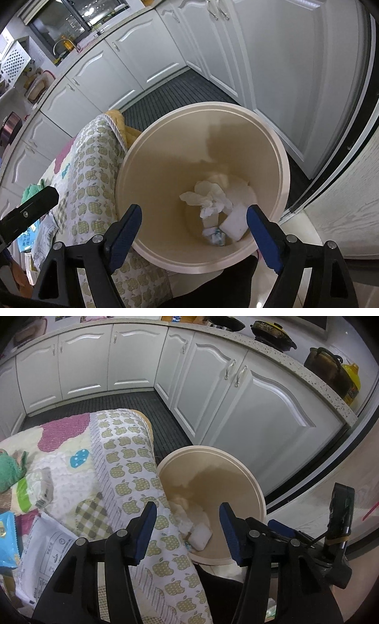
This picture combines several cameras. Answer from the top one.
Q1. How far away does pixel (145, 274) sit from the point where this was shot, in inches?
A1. 6.3 in

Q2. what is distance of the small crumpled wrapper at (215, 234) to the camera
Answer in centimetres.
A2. 32.2 cm

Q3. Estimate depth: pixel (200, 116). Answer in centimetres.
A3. 27.8 cm

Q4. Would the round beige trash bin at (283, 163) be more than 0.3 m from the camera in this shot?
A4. no

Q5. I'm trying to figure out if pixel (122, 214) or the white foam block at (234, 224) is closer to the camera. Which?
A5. pixel (122, 214)

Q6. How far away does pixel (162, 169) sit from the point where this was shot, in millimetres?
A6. 338 mm

